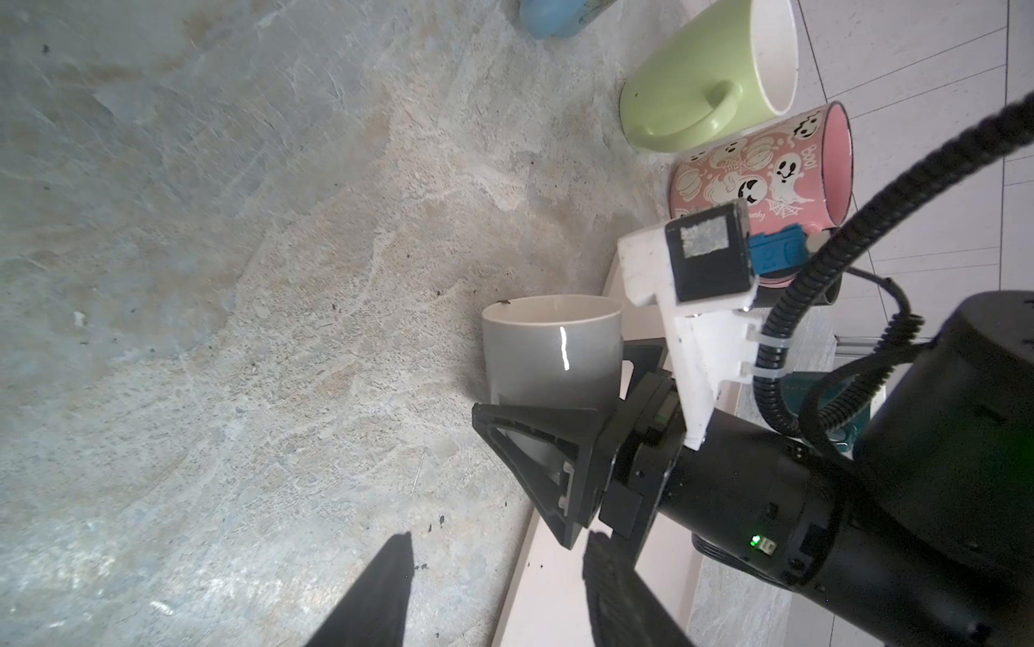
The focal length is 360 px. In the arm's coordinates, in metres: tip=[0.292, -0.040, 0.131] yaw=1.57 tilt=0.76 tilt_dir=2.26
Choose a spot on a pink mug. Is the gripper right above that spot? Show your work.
Pink mug: at (788, 167)
Where the gripper would land: (358, 444)
Offset right in the image ≈ 0.292 m
Offset up in the image ≈ 0.176 m
Image right, in the arm's axes = (cos(yaw), sin(yaw)) = (cos(1.57), sin(1.57)) = (0.001, 1.000)
Image up, in the arm's axes = (-sin(yaw), cos(yaw)) = (-1.000, 0.001)
Move = offset right × image right + offset up × image up = 0.292 × (0.001, 1.000) + 0.176 × (-1.000, 0.001) = (-0.176, 0.292) m
Target = tip + move = (0.292, -0.040) + (-0.176, 0.292) = (0.116, 0.252) m
Distance to move = √((-0.176)² + 0.292²) = 0.341 m
Lined up (within 0.02 m)? 0.341 ≥ 0.02, so no
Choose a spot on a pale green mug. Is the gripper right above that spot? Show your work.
Pale green mug: at (716, 82)
Where the gripper would land: (358, 444)
Offset right in the image ≈ 0.207 m
Offset up in the image ≈ 0.213 m
Image right, in the arm's axes = (cos(yaw), sin(yaw)) = (cos(1.57), sin(1.57)) = (0.001, 1.000)
Image up, in the arm's axes = (-sin(yaw), cos(yaw)) = (-1.000, 0.001)
Move = offset right × image right + offset up × image up = 0.207 × (0.001, 1.000) + 0.213 × (-1.000, 0.001) = (-0.213, 0.207) m
Target = tip + move = (0.292, -0.040) + (-0.213, 0.207) = (0.079, 0.167) m
Distance to move = √((-0.213)² + 0.207²) = 0.297 m
Lined up (within 0.02 m)? 0.297 ≥ 0.02, so no
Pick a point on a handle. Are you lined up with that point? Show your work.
Handle: at (684, 140)
Where the gripper would land: (358, 444)
Offset right in the image ≈ 0.195 m
Offset up in the image ≈ 0.179 m
Image right, in the arm's axes = (cos(yaw), sin(yaw)) = (cos(1.57), sin(1.57)) = (0.001, 1.000)
Image up, in the arm's axes = (-sin(yaw), cos(yaw)) = (-1.000, 0.001)
Move = offset right × image right + offset up × image up = 0.195 × (0.001, 1.000) + 0.179 × (-1.000, 0.001) = (-0.179, 0.195) m
Target = tip + move = (0.292, -0.040) + (-0.179, 0.195) = (0.113, 0.155) m
Distance to move = √((-0.179)² + 0.195²) = 0.265 m
Lined up (within 0.02 m)? 0.265 ≥ 0.02, so no
